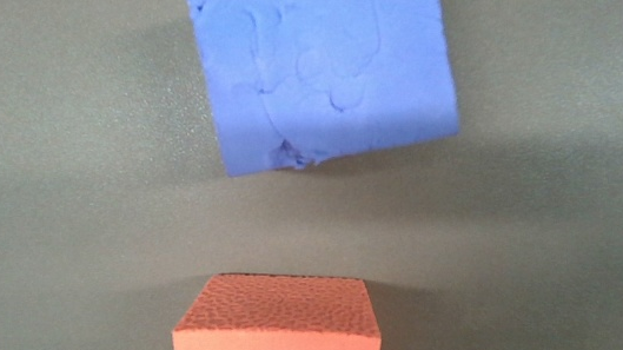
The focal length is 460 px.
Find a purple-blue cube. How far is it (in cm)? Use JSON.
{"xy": [324, 48], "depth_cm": 11.2}
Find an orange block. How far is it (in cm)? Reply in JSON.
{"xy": [276, 337], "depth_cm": 12.9}
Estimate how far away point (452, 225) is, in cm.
17.6
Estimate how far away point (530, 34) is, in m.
0.162
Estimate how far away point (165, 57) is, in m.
0.171
